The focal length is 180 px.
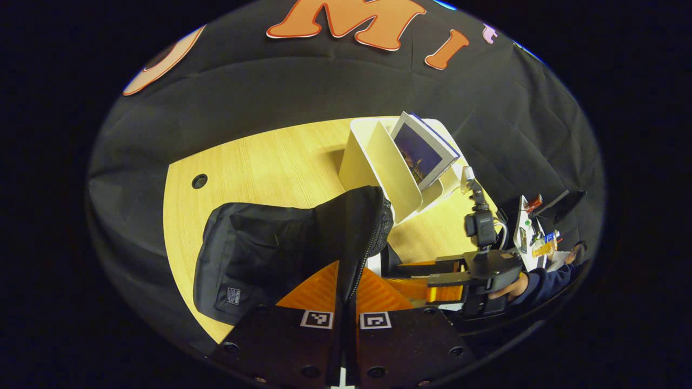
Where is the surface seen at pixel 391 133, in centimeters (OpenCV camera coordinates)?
(11.0, -17.4, 37.5)

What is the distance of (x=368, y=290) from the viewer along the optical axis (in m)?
0.094

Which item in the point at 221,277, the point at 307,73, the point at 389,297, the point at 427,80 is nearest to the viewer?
the point at 389,297

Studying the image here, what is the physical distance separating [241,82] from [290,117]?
23.0 centimetres

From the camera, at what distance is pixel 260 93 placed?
0.329m

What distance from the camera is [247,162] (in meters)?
0.433

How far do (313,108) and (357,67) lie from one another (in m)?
0.211

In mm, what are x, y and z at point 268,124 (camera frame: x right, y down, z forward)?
(-246, -265, 468)

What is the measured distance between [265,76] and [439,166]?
0.457 m

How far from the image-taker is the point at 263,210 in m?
0.307

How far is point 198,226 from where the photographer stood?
1.019ft

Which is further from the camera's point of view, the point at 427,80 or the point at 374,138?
the point at 427,80

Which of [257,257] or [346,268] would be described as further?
[257,257]

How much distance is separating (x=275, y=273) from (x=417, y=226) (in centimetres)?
36.8

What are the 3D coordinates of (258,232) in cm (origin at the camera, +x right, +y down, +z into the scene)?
(-15.8, 7.2, 28.1)

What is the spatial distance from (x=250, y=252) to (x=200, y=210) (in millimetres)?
233

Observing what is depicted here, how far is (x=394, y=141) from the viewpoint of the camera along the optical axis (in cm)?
37.7

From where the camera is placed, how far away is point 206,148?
412mm

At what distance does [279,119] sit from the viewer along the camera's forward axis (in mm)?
469

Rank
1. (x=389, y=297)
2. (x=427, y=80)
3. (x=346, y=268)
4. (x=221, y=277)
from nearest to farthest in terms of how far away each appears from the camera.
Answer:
1. (x=389, y=297)
2. (x=346, y=268)
3. (x=221, y=277)
4. (x=427, y=80)

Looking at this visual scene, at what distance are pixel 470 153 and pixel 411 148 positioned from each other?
37.27 inches

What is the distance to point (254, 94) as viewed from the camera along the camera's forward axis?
324 millimetres

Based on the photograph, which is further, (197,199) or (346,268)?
(197,199)
